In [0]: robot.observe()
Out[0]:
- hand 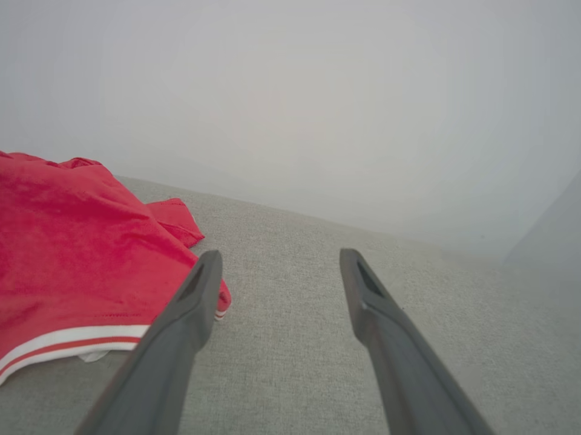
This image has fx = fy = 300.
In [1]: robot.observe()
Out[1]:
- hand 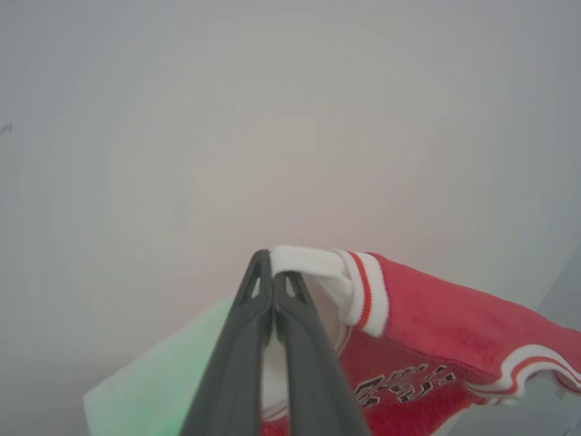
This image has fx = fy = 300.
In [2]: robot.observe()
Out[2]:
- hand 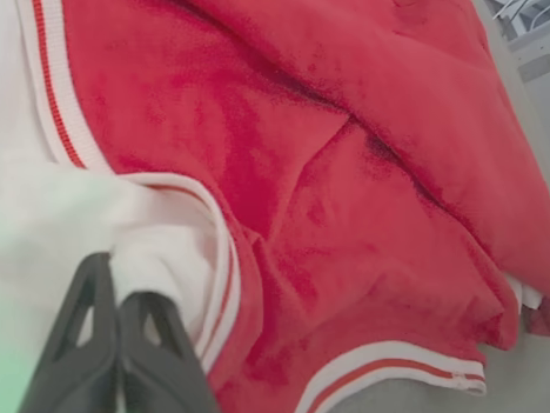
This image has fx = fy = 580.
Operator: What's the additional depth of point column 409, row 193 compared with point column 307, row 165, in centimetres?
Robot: 5.1
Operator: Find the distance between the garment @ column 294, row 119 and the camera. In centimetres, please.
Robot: 22.8
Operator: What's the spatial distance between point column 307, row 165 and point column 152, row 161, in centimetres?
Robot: 7.9
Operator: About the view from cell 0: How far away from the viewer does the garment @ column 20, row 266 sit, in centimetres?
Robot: 19.1
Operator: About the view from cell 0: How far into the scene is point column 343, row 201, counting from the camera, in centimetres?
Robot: 63.9
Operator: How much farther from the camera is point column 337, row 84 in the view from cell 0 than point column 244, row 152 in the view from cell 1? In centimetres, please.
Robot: 24.1
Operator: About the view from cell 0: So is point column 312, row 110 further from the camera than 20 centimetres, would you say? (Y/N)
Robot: Y
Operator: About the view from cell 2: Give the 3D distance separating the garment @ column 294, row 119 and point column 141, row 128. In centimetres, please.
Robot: 7.4
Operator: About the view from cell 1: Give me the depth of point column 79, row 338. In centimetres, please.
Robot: 26.8
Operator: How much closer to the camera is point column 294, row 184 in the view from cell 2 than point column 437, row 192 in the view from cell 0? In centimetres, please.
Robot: 42.1
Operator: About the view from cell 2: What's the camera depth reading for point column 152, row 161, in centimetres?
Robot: 16.8
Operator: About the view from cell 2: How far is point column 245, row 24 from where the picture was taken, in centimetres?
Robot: 20.4
